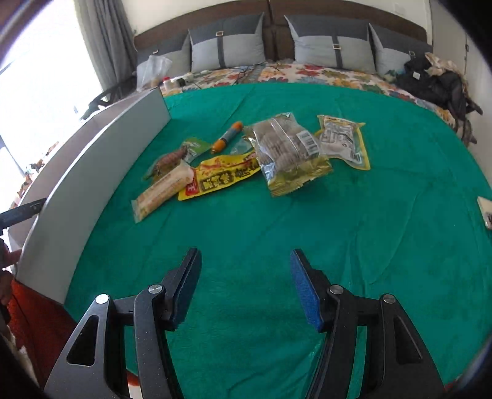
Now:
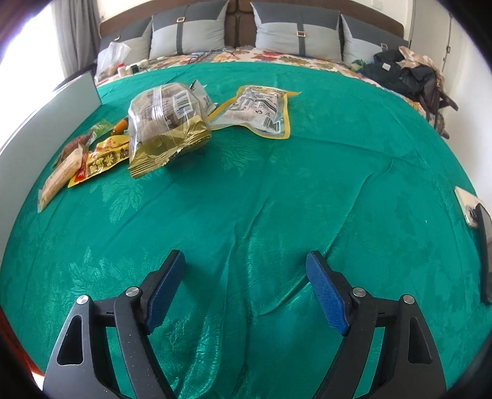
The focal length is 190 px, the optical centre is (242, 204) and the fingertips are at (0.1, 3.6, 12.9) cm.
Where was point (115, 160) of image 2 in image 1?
[231, 178]
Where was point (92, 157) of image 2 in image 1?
[204, 174]
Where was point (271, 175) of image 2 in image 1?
[361, 196]
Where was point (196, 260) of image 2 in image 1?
[322, 262]
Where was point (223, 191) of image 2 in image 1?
[334, 207]
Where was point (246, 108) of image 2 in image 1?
[334, 141]
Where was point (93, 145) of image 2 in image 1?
[195, 162]
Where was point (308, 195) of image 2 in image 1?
[383, 211]
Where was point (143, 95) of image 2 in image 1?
[261, 128]
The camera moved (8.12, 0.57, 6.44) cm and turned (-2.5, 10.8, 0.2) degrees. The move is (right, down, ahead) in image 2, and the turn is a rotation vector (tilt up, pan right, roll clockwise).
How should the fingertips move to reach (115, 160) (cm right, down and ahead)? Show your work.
Same point in image 1: (231, 178)
Lens distortion: too large to triangulate
Depth by eye ≈ 17.3 cm
Right of the camera ≈ -14.2 cm
Down from the camera ≈ -4.9 cm
From the fingertips = (right, down, depth) - fingertips = (-14.2, -4.9, 17.3) - (0.1, 3.6, 12.9) = (-14.3, -8.5, 4.4) cm
Would closing now pinch that exact spot? no
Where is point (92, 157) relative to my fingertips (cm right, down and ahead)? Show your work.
Same point in image 1: (204, 174)
Lens distortion: too large to triangulate
Depth by eye ≈ 16.8 cm
Right of the camera ≈ -17.8 cm
Down from the camera ≈ -5.6 cm
From the fingertips = (right, down, depth) - fingertips = (-17.8, -5.6, 16.8) - (0.1, 3.6, 12.9) = (-17.9, -9.2, 3.9) cm
Would closing now pinch that exact spot? no
